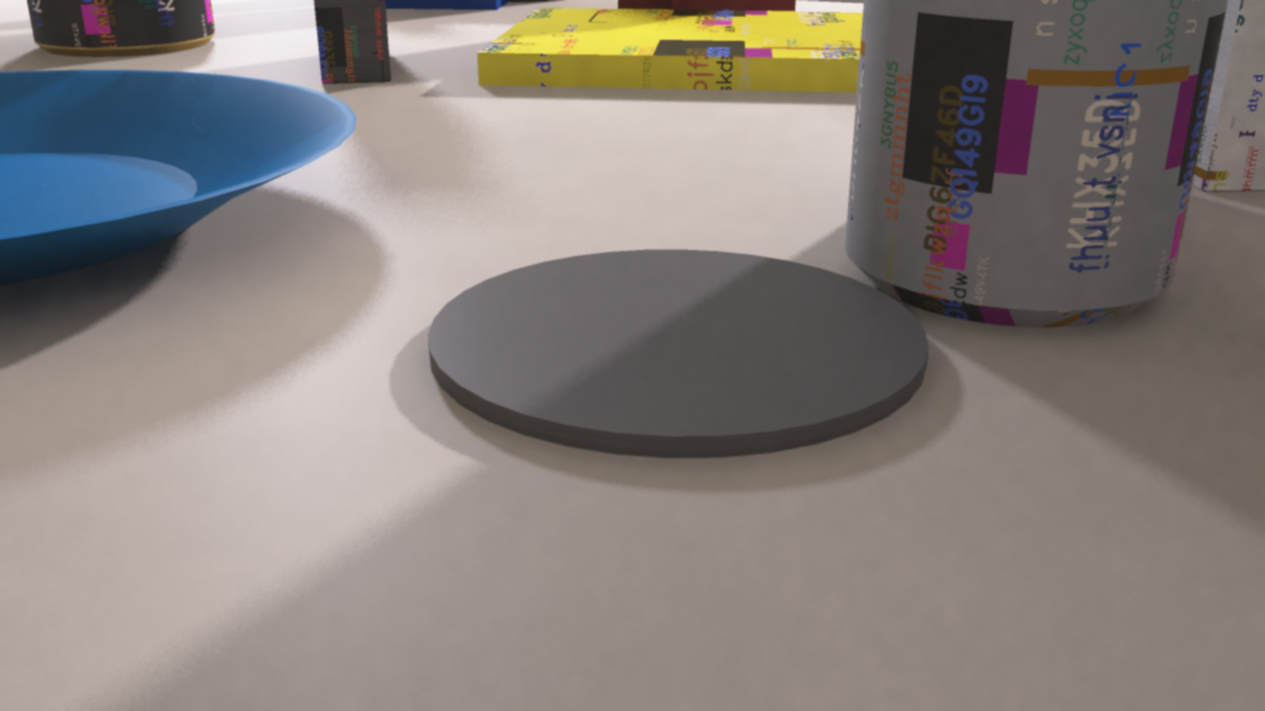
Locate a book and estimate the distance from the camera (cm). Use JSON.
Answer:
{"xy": [677, 50], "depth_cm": 50.1}

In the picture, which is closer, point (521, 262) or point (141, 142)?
point (521, 262)

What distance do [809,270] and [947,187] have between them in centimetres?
4.1

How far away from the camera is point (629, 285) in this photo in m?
0.257

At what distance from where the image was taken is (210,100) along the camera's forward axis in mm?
381

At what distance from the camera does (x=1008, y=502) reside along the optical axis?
0.589ft

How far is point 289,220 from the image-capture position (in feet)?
1.035

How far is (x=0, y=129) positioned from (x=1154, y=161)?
0.337 m

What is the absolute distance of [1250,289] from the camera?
268mm

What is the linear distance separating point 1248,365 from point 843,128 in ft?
0.710

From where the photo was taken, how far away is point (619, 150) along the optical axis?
0.391 m

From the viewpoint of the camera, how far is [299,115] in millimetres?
353

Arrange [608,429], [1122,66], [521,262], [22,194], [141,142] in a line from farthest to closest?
[141,142]
[22,194]
[521,262]
[1122,66]
[608,429]

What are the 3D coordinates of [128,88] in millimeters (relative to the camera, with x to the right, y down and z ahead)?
(-167, -89, 393)

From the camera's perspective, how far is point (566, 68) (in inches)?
19.44

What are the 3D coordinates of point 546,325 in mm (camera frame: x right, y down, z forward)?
(-17, -6, 235)

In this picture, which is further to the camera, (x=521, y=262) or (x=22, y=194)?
(x=22, y=194)

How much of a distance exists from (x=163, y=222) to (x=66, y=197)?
0.231ft
